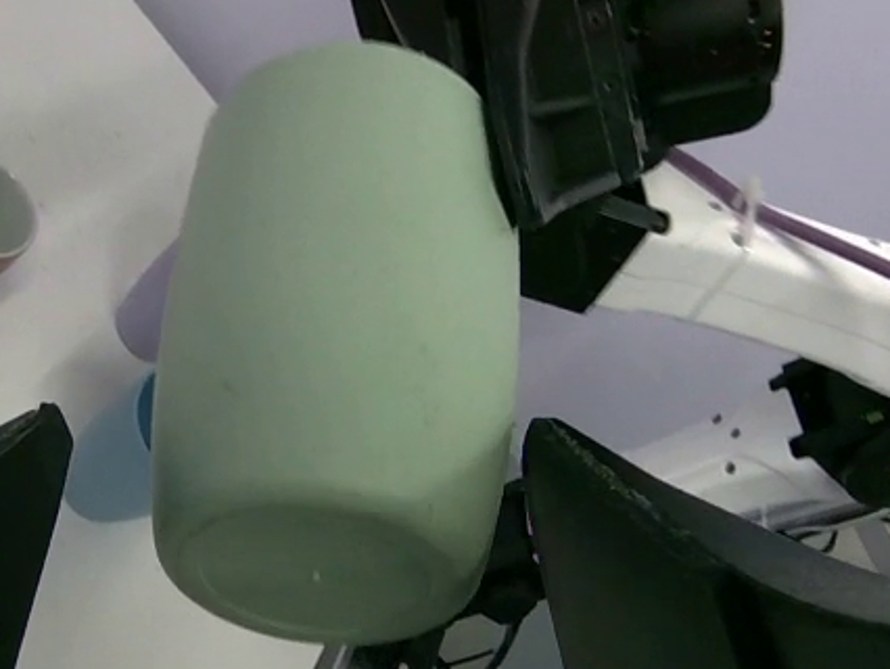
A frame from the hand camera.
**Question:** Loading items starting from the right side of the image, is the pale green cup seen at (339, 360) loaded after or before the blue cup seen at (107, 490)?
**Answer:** Before.

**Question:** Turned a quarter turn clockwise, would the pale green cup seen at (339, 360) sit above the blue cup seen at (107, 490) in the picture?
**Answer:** No.

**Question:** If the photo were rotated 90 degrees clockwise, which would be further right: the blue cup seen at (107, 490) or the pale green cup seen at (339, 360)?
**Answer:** The pale green cup.

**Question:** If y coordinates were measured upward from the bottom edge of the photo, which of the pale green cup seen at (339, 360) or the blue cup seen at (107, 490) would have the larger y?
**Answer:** The pale green cup.

